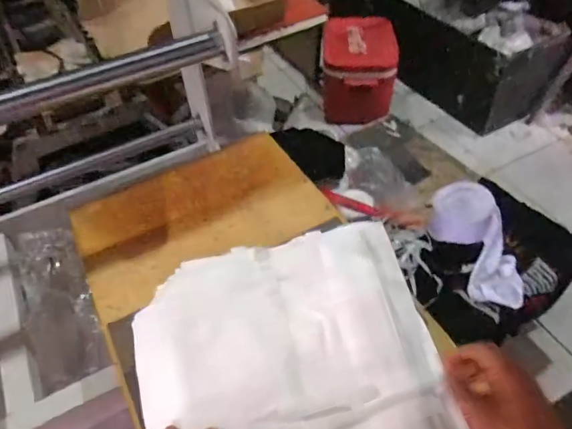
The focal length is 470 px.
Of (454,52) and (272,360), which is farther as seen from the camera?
(454,52)

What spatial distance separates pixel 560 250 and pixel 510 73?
100.5cm

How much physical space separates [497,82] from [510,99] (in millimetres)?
128

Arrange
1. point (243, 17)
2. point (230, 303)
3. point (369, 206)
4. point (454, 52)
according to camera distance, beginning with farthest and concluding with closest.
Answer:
point (454, 52) > point (243, 17) > point (369, 206) > point (230, 303)

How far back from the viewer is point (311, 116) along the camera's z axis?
2340mm

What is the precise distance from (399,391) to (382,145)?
1.272 m

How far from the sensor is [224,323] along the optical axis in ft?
1.793

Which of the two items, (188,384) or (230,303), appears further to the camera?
(230,303)

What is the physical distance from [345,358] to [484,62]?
6.244 ft

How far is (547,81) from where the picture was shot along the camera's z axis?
2.078 m

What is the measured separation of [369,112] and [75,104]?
1408 millimetres

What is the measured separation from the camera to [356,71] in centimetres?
209.7

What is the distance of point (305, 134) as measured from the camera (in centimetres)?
140.4

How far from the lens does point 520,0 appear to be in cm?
205.9

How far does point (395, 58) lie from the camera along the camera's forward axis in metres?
2.032

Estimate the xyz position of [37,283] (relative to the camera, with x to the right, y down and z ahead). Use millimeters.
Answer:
(-445, 124, 833)

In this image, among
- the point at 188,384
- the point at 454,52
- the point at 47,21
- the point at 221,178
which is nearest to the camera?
the point at 188,384

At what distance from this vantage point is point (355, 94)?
2.126 m

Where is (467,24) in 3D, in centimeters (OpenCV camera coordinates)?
(82.6, -86.5, 212.0)

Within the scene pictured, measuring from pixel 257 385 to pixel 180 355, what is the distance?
9.2cm

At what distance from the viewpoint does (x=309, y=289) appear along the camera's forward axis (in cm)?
56.5

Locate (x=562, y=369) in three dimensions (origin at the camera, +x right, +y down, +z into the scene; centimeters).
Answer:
(87.8, 49.3, 147.7)

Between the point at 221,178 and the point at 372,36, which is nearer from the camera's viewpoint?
the point at 221,178
